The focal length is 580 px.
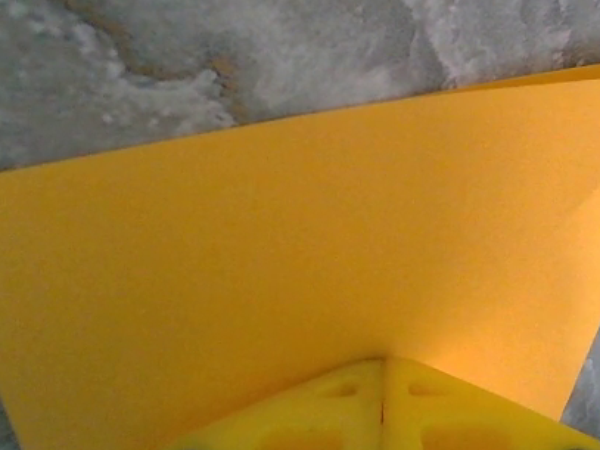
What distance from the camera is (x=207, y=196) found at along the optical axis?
0.199ft

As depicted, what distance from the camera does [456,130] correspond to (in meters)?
0.069

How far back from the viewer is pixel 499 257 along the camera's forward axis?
3.40 inches

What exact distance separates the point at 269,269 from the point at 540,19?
0.148ft

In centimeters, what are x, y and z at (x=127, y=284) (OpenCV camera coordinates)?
(-1.8, 0.6, 6.3)

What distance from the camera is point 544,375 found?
11.7 centimetres

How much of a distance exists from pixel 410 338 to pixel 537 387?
47 millimetres

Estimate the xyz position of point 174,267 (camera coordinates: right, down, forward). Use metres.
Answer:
(-0.013, 0.004, 0.064)

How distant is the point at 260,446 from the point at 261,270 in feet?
0.069

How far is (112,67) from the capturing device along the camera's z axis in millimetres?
51

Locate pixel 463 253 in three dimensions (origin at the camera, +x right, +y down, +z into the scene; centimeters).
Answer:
(2.4, 0.4, 8.2)

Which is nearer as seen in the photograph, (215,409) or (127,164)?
(127,164)

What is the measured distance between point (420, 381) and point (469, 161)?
0.032 metres

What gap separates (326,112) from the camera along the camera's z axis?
6.1 cm

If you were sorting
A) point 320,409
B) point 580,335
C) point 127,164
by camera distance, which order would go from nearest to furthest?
point 127,164
point 320,409
point 580,335

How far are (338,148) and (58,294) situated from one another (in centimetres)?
3.2

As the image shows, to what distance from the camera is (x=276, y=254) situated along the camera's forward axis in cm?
6.8

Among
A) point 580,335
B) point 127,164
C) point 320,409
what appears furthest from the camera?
point 580,335

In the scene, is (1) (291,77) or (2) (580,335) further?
(2) (580,335)

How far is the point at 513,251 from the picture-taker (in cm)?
8.7

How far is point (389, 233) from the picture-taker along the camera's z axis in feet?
0.242
